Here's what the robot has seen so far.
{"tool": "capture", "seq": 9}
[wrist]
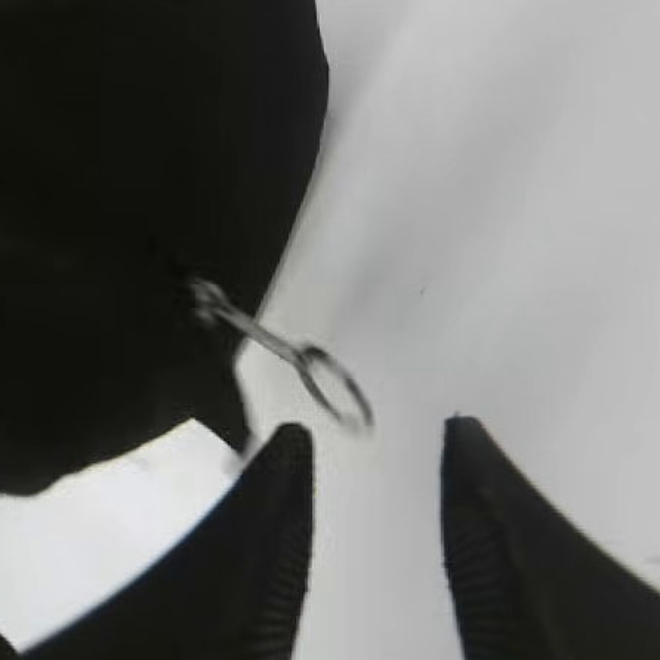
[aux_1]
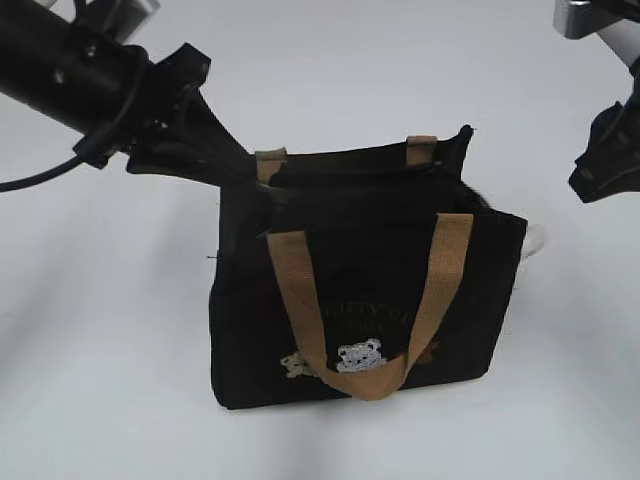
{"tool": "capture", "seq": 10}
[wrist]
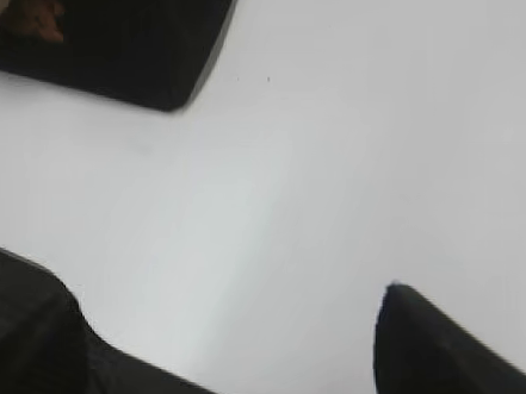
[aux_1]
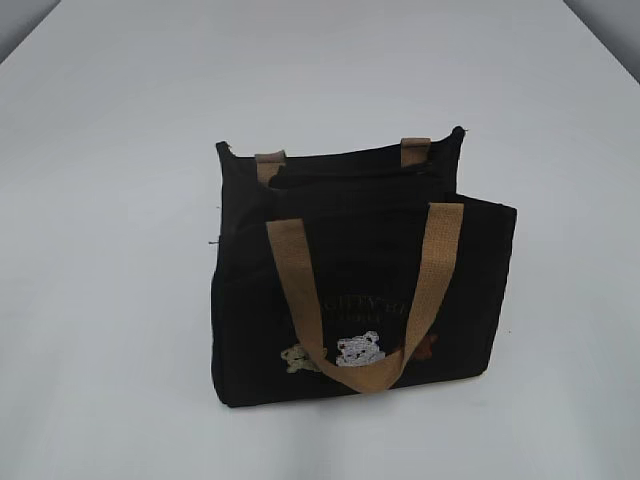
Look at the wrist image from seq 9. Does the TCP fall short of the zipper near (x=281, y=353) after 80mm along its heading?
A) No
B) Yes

B

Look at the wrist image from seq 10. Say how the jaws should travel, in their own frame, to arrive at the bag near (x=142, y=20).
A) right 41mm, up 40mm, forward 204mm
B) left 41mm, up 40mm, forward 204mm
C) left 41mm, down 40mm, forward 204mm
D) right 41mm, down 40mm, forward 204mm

B

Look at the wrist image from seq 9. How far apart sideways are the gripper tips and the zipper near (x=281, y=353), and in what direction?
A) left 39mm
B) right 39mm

A

